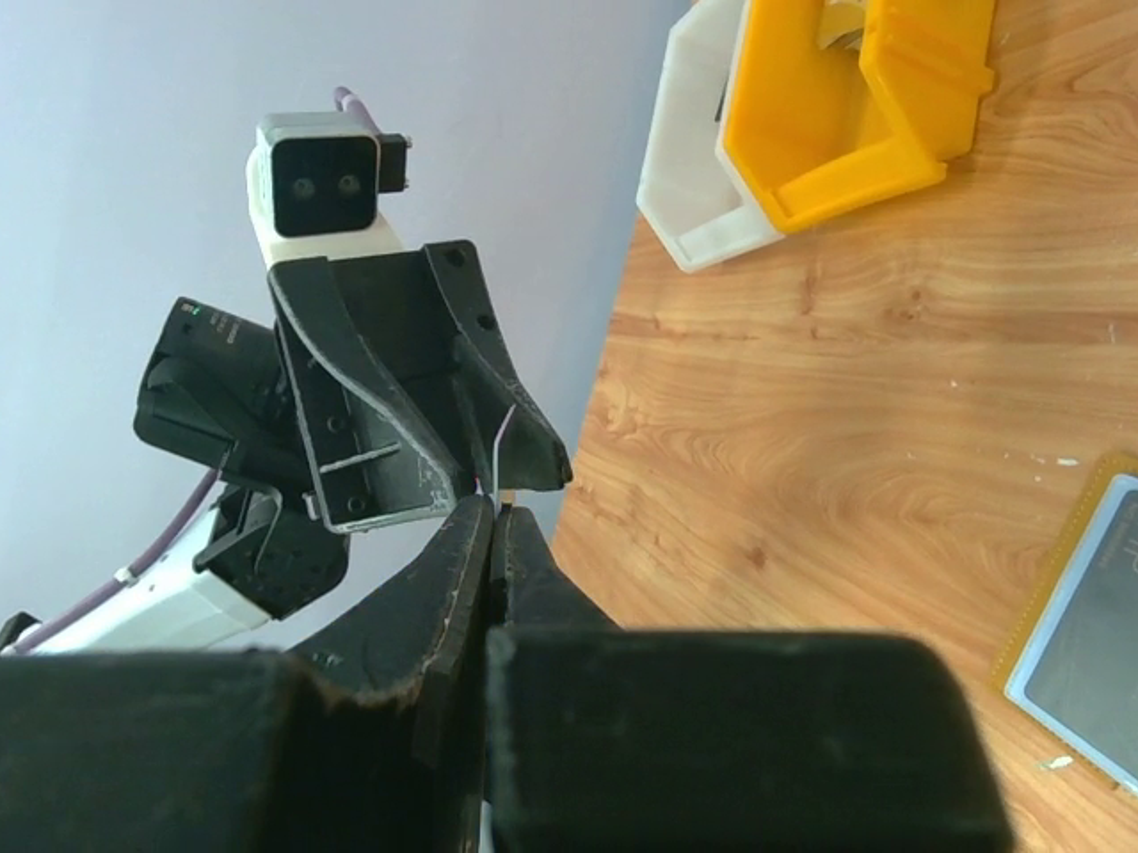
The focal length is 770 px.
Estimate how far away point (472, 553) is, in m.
0.113
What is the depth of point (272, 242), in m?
0.299
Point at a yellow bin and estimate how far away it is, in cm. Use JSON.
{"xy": [852, 119], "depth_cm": 46.5}
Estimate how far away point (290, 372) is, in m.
0.282
